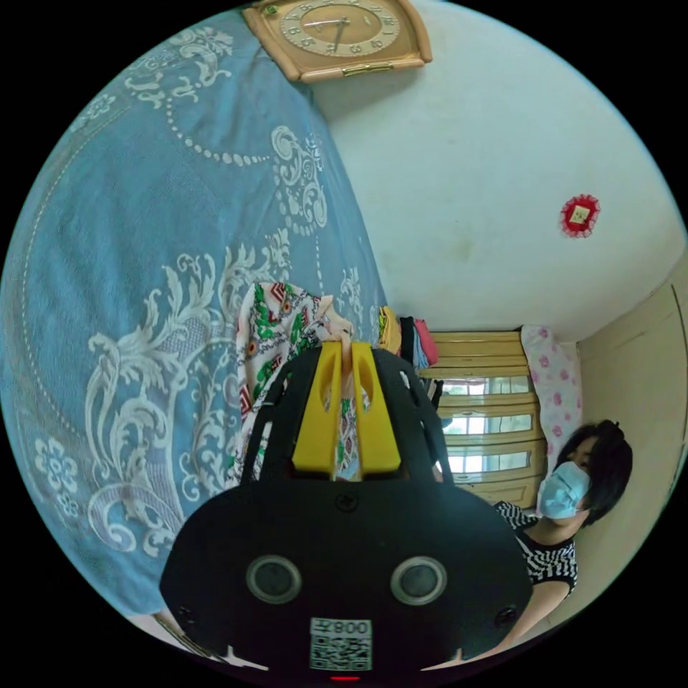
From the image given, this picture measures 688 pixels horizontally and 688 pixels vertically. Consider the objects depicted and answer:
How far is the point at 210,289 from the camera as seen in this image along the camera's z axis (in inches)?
7.19

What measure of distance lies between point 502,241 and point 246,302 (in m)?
1.236

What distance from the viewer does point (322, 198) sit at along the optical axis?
1.419 ft

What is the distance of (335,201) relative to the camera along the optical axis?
0.509 m

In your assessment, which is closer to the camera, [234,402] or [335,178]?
[234,402]

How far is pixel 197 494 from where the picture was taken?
0.140 meters

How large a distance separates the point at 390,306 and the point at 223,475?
166.9 cm

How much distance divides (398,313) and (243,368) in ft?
5.629

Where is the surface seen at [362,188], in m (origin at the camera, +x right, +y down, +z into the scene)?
(0.065, -0.661, 0.674)

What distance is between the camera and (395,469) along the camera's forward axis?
0.061m

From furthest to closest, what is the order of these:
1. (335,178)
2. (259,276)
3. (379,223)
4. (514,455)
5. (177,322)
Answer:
(514,455), (379,223), (335,178), (259,276), (177,322)

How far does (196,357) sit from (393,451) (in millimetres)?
196

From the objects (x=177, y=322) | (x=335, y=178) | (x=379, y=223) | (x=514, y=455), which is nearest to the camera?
(x=177, y=322)

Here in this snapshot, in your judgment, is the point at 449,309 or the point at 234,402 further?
the point at 449,309

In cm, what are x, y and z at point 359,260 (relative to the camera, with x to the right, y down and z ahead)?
(5.2, -35.6, 76.7)

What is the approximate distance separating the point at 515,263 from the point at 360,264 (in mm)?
1021

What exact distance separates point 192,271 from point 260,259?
0.116 metres

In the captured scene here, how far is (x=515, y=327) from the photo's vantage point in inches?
68.97

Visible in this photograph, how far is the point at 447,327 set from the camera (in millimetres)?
1999

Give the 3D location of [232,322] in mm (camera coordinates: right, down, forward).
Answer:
(-135, -31, 216)

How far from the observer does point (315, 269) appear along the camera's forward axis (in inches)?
16.89

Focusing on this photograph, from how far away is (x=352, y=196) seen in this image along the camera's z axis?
66.1cm

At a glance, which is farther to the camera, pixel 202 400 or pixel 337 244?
pixel 337 244
